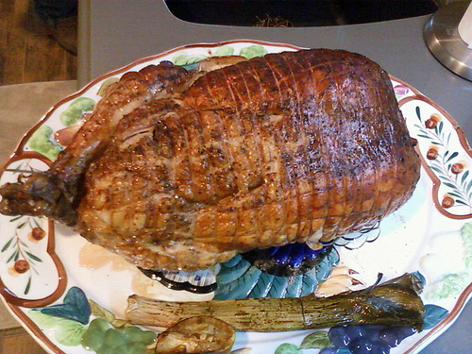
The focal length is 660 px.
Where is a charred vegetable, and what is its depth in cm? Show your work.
Position in the image: (295, 311)
Edge pixels: (127, 316), (422, 305)
Span in the image = sqrt((422 - 127)^2 + (316 - 305)^2) = 295 px
Real span: about 26.0 cm
Depth = focal length * real span / span in the image = 660 * 26.0 / 295 = 58.2 cm
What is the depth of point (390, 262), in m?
0.629
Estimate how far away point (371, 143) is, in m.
0.564
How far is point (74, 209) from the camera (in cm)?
53.8
